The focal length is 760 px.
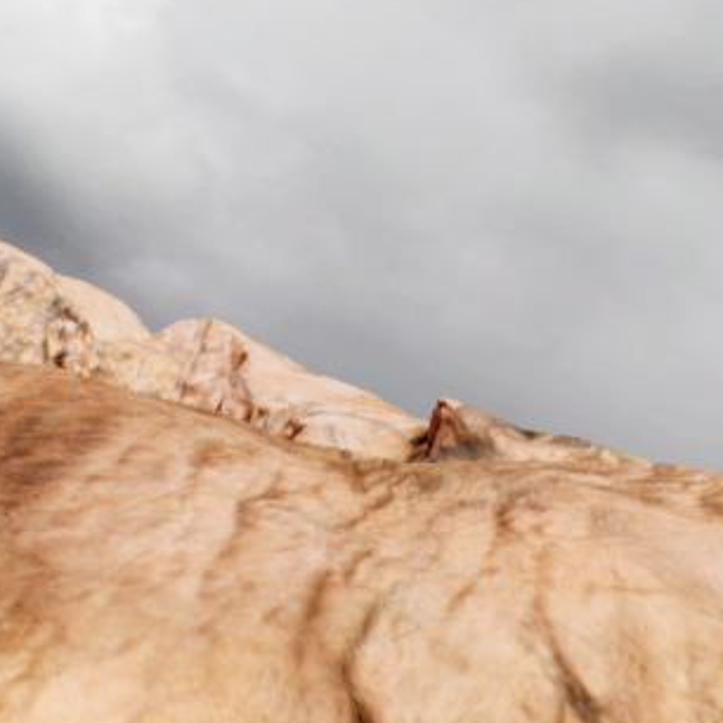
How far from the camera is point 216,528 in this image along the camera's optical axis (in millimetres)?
5635

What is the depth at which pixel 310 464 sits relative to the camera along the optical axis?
866 centimetres

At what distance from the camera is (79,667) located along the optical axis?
3.81 meters

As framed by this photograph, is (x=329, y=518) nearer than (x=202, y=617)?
No

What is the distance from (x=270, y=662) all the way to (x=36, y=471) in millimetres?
2387

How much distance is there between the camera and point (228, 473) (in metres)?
6.67

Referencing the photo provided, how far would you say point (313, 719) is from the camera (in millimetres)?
4362

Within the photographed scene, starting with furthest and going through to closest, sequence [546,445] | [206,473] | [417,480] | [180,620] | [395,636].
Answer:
[546,445], [417,480], [206,473], [395,636], [180,620]

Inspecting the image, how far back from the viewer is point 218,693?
410 cm

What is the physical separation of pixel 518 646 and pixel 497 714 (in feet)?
2.06

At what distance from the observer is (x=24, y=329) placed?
1430 inches

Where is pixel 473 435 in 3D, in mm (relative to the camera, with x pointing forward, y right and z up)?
(38361, 5483, -3238)

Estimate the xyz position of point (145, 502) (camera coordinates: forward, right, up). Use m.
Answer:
(5.68, -1.53, -0.93)

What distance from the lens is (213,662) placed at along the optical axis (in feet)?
13.8

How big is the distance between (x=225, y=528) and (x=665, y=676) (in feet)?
10.1

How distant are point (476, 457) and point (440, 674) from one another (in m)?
32.9

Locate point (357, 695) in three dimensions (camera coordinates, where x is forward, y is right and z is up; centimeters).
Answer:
(466, -2, -178)

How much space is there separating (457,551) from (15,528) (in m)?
3.43

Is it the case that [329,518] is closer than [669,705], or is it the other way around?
[669,705]

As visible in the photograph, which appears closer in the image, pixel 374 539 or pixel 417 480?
pixel 374 539

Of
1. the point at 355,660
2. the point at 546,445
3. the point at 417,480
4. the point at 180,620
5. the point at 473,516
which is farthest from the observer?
the point at 546,445

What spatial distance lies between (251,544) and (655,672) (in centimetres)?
281

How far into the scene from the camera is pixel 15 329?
36.0m
